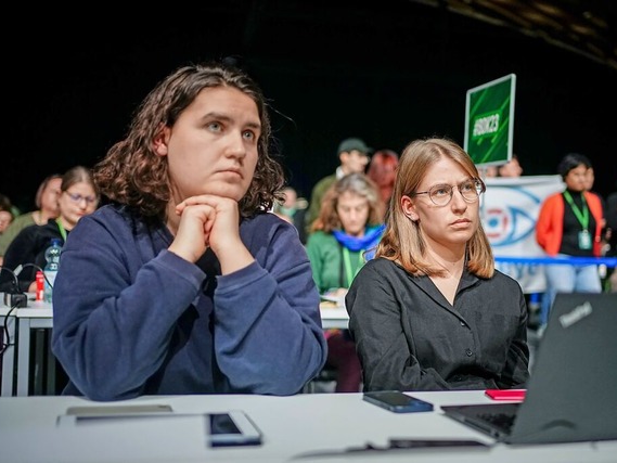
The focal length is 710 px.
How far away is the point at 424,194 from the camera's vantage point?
2.03m

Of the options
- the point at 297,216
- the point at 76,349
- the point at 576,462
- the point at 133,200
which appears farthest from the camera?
the point at 297,216

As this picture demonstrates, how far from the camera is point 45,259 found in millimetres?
3906

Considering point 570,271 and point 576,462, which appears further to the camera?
point 570,271

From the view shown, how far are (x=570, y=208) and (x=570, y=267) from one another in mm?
510

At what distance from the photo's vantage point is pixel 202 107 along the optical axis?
147 cm

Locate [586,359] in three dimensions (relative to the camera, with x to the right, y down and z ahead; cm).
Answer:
(39, 18, 100)

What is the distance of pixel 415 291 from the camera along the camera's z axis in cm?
195

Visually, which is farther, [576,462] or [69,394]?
[69,394]

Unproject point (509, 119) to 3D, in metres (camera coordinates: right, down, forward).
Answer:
(1.01, -0.56, 3.60)

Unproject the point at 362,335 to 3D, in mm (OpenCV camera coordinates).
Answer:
(141, 271, 1857)

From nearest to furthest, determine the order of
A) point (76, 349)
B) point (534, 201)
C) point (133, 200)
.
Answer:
point (76, 349) → point (133, 200) → point (534, 201)

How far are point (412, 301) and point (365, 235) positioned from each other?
227 cm

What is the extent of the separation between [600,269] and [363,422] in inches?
264

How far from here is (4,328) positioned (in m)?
2.79

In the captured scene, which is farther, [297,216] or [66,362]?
[297,216]

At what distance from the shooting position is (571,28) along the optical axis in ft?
38.0

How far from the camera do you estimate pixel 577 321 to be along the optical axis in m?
0.97

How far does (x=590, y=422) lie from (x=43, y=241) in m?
3.50

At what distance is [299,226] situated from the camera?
5446 millimetres

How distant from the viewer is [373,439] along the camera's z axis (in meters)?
1.02

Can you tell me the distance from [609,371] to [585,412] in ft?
0.23

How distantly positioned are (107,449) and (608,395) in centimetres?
70
